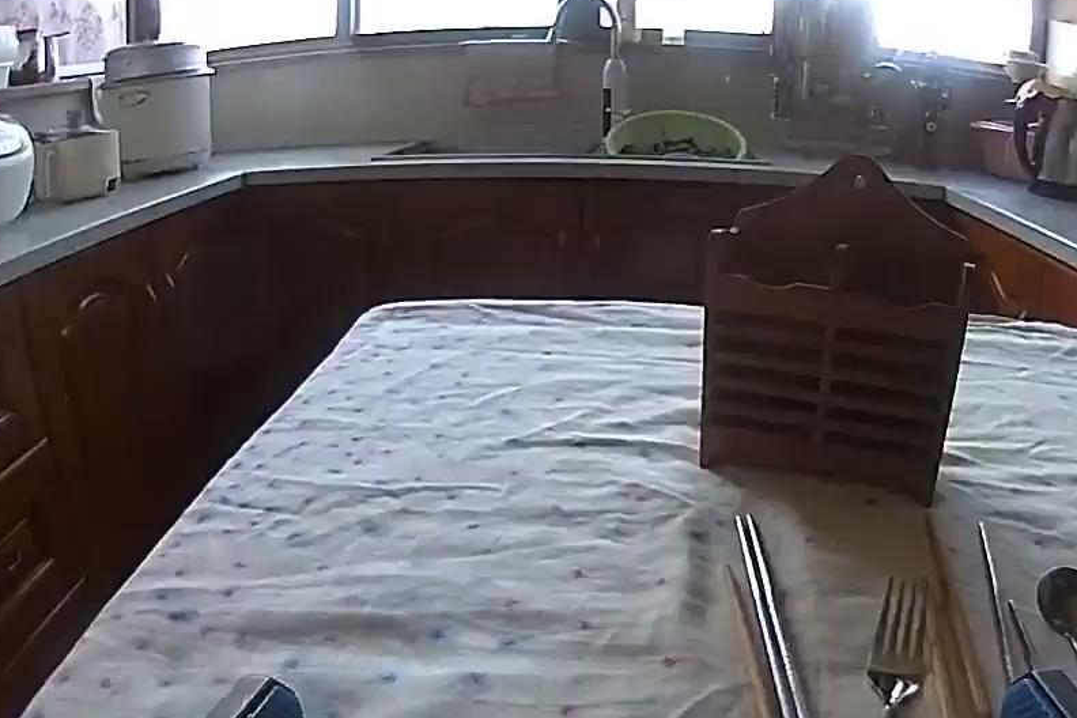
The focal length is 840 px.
Which side edge of the frame is the brown wooden utensil holder @ (887, 278) farthest from: left or right?
Answer:
left
Which side edge, right or left, would the brown wooden utensil holder @ (887, 278) leave the frame through if it took the longest horizontal path out?
Answer:
left
